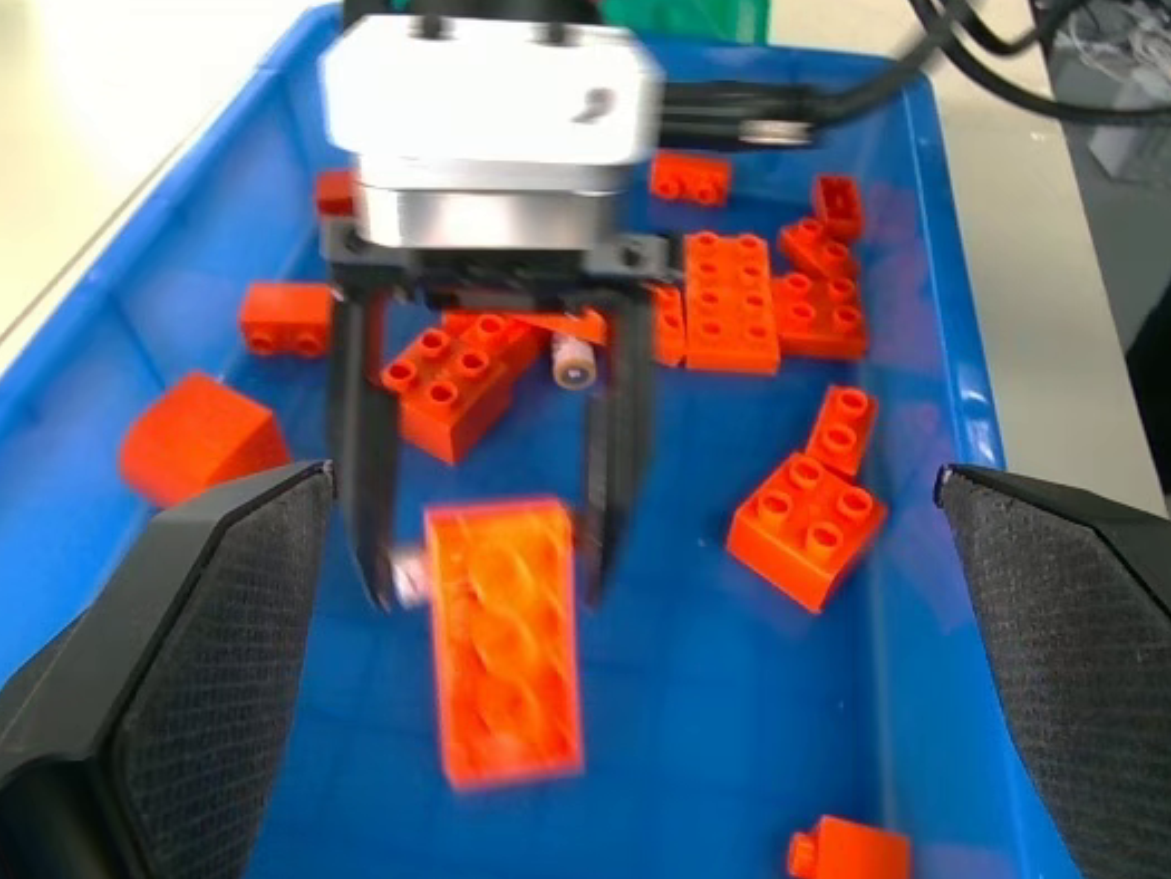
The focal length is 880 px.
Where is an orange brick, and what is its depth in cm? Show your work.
Position in the image: (500, 556)
Endpoints: (497, 505), (515, 781)
Apparent size = √((515 - 497)² + (781 - 505)²) = 277 px
Actual size ≈ 6.0 cm
Depth = focal length × actual size / apparent size = 880 × 6.0 / 277 = 19.1 cm
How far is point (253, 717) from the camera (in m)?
0.075
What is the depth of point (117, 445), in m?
0.229
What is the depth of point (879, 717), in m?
0.206
